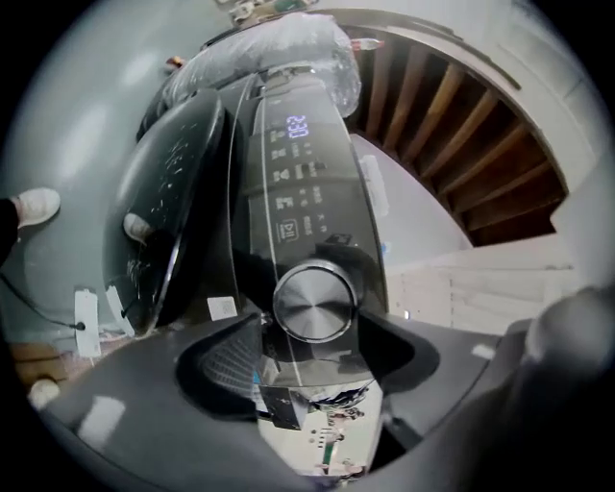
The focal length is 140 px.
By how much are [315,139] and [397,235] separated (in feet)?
5.364

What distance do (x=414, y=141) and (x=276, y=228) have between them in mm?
1708

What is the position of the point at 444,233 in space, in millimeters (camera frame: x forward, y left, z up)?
(1342, -1592, 144)

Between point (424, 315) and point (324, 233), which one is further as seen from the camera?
point (424, 315)

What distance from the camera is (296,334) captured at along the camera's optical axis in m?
0.102

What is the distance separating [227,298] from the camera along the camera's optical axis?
0.124m

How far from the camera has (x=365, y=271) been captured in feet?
0.388

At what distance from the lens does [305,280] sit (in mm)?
105

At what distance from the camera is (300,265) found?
0.353 ft

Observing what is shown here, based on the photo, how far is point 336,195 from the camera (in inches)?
4.90

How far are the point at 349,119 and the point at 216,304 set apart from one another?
7.056 feet

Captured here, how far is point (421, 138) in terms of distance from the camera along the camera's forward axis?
3.227 ft

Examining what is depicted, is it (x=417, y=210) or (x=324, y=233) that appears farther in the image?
(x=417, y=210)

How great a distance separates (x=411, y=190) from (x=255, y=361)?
1924mm

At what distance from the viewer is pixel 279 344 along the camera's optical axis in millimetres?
119

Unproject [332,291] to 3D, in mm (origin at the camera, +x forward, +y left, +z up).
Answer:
(103, -17, -34)

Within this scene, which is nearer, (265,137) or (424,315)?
(265,137)

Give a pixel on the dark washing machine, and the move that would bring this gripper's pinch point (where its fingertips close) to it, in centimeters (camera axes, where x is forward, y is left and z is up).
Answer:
(298, 183), offset (1.8, 1.8, 11.1)
